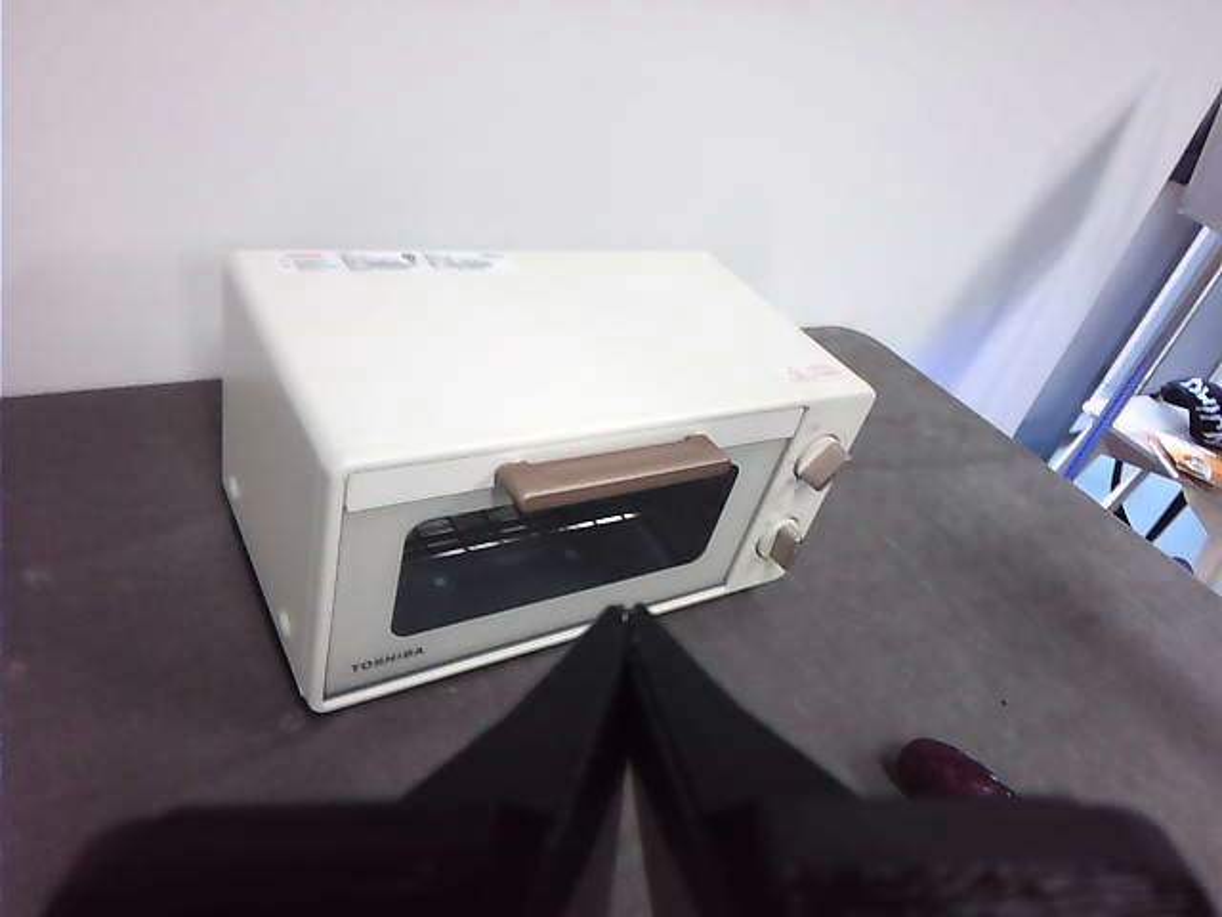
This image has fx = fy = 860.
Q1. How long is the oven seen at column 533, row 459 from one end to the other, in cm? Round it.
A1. 40 centimetres.

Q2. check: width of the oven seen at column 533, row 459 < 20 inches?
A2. Yes.

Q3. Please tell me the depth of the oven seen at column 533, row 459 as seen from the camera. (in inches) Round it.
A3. 17 inches.

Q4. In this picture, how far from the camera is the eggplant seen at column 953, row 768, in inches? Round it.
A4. 22 inches.

